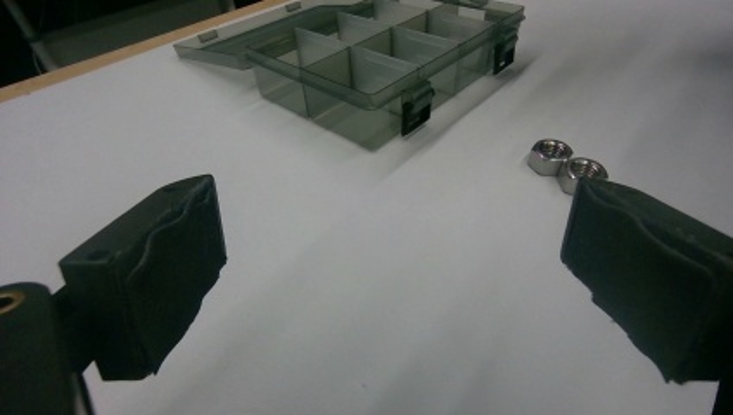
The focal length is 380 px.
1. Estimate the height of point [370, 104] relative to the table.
Relative to the table, the height of point [370, 104] is 1.5 inches.
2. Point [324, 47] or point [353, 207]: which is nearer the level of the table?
Of point [324, 47] and point [353, 207], point [353, 207] is lower.
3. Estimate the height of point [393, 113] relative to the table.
Relative to the table, the height of point [393, 113] is 0.8 inches.
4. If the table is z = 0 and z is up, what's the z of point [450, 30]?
Point [450, 30] is 1.3 inches above the table.
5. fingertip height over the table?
To bring its tips level with the table, the hand must descend 2.9 inches.
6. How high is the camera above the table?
The lens's height over the table is 5.7 inches.
